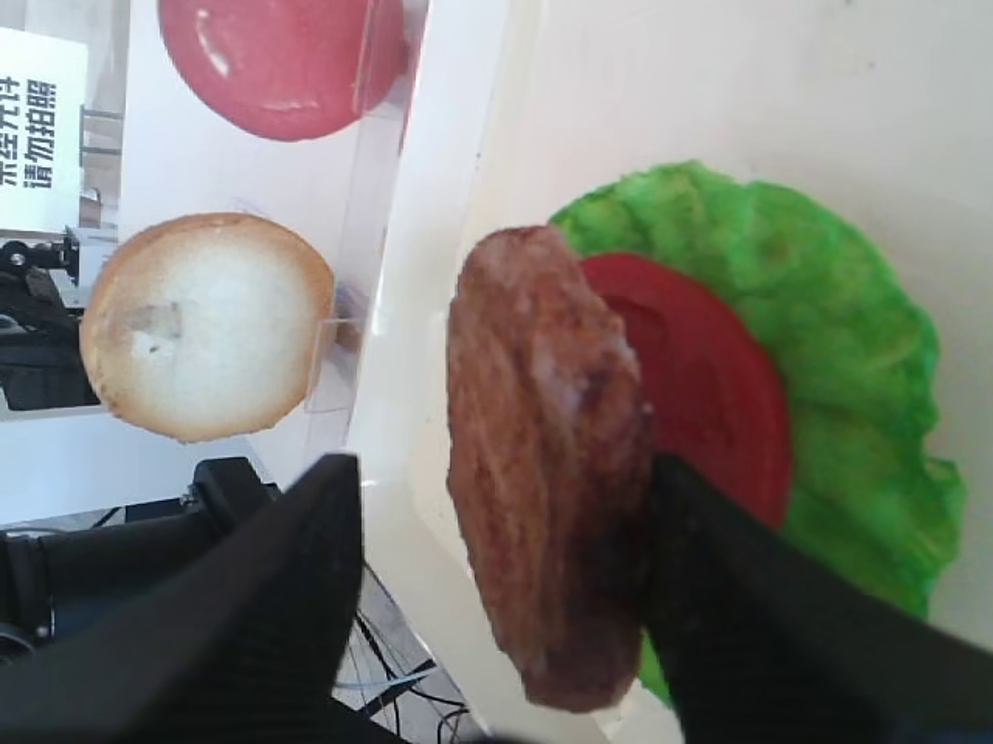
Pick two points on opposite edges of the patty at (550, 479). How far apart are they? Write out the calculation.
Actual span ≈ 7.9 cm
Edges: (550, 227), (550, 707)
Span in pixels = 707 - 227 = 480 px
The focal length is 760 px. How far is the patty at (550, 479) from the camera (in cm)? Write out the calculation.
Depth = focal length · actual span / span in pixels = 760 · 7.9 / 480 = 12.5 cm
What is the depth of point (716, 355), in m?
0.148
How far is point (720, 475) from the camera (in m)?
0.148
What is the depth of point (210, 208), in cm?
47.2
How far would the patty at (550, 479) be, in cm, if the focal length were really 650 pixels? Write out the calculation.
Depth = focal length · actual span / span in pixels = 650 · 7.9 / 480 = 10.7 cm
